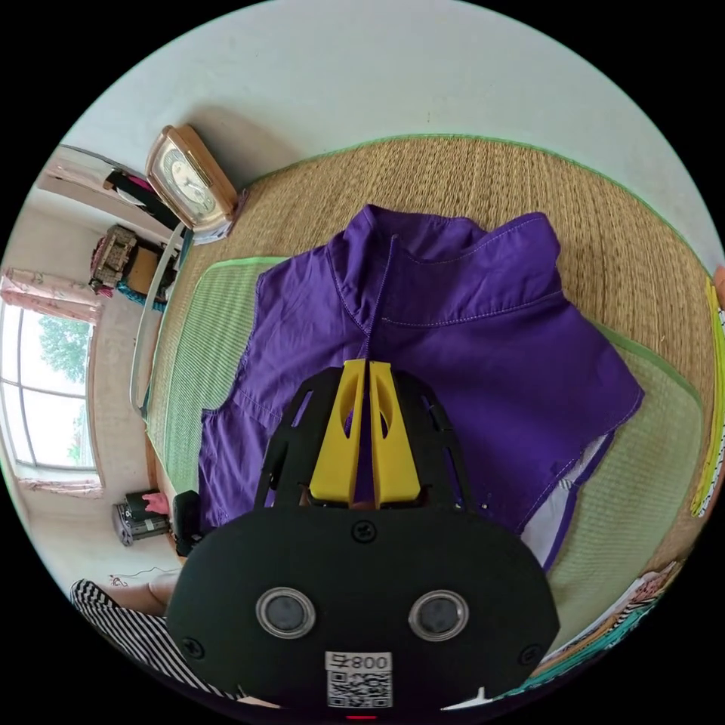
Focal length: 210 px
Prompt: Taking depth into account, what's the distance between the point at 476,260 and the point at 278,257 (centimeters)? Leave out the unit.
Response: 26.8

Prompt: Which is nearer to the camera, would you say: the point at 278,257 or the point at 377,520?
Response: point at 377,520

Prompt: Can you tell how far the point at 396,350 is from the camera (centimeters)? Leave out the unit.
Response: 17.4

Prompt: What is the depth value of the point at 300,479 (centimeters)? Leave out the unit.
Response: 6.1

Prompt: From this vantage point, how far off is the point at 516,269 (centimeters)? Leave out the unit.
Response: 12.9

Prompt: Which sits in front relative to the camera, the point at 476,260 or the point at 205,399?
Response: point at 476,260

